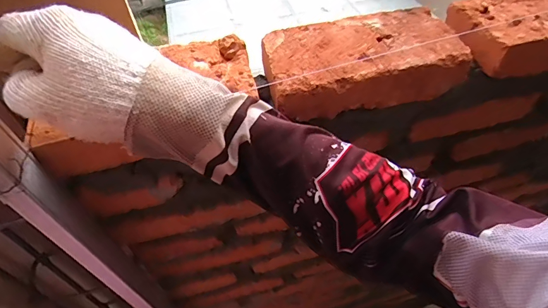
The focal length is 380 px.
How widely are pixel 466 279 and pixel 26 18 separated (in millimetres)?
333

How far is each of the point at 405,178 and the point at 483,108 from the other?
223 mm

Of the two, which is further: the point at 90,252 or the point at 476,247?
the point at 90,252

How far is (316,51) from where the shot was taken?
1.249 ft

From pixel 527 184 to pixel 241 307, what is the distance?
590 mm

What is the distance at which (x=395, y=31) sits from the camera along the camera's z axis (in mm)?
392

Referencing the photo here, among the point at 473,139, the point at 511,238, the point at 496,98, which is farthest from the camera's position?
the point at 473,139

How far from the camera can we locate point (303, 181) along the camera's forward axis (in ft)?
0.927

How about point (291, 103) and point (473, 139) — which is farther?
point (473, 139)

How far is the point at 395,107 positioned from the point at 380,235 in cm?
15.5

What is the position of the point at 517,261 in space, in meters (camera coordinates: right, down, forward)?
(0.156, 0.069, 0.236)

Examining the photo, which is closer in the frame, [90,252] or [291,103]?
[291,103]

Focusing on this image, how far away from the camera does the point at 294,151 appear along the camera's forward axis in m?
0.275

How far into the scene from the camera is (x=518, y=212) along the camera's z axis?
0.296 meters

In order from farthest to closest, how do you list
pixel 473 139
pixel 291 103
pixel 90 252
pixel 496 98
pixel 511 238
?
pixel 473 139
pixel 496 98
pixel 90 252
pixel 291 103
pixel 511 238

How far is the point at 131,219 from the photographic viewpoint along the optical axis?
17.35 inches

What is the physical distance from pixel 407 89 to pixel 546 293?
0.217 metres

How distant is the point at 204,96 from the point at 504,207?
25.4 cm

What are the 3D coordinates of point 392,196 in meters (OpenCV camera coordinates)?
(0.095, 0.033, 0.297)

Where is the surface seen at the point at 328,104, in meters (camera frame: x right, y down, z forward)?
(0.055, -0.049, 0.367)

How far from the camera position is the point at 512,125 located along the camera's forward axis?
1.619ft

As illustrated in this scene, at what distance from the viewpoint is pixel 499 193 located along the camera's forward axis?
638 mm

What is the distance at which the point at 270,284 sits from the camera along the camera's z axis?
722 mm
